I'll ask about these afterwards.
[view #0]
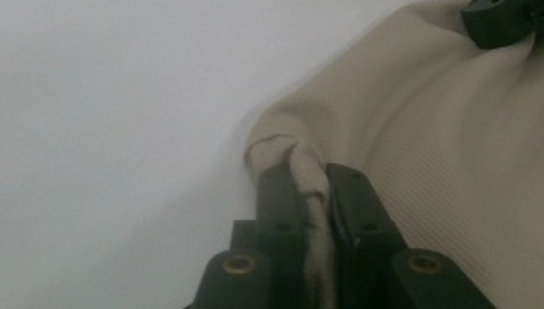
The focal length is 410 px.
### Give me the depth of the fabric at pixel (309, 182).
9.7 cm

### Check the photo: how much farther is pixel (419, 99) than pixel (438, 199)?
3.3 cm

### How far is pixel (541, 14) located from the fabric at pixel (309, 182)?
13.2 cm

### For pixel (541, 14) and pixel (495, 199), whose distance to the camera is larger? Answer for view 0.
pixel (541, 14)

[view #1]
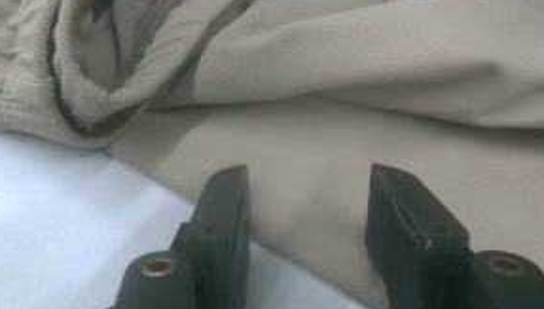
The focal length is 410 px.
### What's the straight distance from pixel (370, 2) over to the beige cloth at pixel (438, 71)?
5.8 cm

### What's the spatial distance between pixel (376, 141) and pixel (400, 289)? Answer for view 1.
5.2 cm

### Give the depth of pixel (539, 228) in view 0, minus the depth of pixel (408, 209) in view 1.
5.2 cm

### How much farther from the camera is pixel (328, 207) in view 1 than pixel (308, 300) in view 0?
2.3 cm

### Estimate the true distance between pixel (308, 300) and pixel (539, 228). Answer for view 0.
9.2 cm

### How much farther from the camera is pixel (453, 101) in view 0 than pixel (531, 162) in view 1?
2.5 cm

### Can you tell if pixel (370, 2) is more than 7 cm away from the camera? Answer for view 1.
yes

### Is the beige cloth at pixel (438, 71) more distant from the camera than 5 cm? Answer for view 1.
yes

